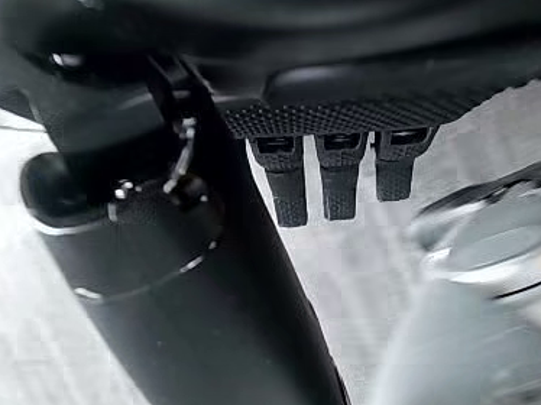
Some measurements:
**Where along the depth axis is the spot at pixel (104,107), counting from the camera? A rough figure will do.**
6 centimeters.

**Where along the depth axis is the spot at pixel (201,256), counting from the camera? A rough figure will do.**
7 centimeters.

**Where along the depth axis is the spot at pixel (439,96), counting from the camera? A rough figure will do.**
7 centimeters.

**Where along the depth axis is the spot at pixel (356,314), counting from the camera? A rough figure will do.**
65 centimeters.

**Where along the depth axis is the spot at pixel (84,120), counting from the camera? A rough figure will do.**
6 centimeters.

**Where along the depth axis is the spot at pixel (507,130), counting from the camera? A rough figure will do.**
55 centimeters.

